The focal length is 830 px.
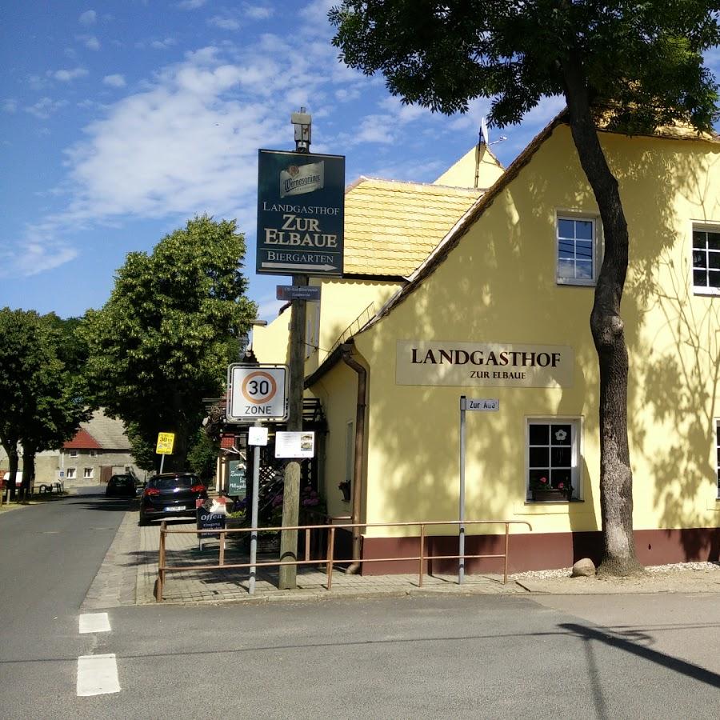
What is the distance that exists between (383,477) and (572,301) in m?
4.43

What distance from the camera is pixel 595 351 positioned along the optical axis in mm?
14047

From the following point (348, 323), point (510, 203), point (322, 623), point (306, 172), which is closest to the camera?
point (322, 623)

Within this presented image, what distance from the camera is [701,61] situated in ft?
40.8

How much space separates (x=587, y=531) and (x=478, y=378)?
121 inches

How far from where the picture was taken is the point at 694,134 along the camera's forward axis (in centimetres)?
1468

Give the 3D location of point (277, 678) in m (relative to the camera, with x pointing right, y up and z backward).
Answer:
(-0.67, -2.59, -6.75)

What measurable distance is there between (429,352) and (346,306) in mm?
4673

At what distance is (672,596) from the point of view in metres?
10.8

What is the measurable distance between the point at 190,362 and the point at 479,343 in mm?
23763

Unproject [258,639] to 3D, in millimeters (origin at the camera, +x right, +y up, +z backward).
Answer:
(-1016, -2785, -8258)

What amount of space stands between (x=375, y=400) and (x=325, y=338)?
5.03 meters

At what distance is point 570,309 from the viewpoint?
1400cm

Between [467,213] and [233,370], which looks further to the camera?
[467,213]

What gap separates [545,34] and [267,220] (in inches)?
184

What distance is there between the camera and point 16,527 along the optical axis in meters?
25.6

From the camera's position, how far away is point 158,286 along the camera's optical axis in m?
36.0

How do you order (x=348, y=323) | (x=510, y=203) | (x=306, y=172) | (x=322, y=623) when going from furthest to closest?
(x=348, y=323)
(x=510, y=203)
(x=306, y=172)
(x=322, y=623)

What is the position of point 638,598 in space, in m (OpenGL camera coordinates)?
(3.59, -3.07, -10.70)

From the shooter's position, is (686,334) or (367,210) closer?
(686,334)

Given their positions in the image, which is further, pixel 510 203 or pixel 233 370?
pixel 510 203

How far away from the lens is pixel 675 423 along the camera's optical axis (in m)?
14.1

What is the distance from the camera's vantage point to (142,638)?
830 cm
